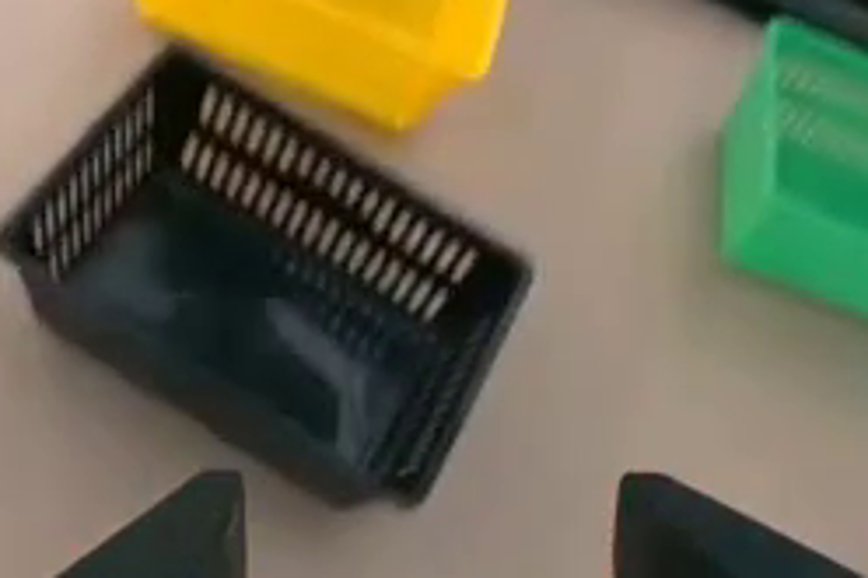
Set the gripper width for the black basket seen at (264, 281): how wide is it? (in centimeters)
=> Best guess: 11.1 centimeters.
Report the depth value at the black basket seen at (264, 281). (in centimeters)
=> About 43.8 centimeters from the camera.
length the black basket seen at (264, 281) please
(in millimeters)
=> It measures roughly 161 millimeters.
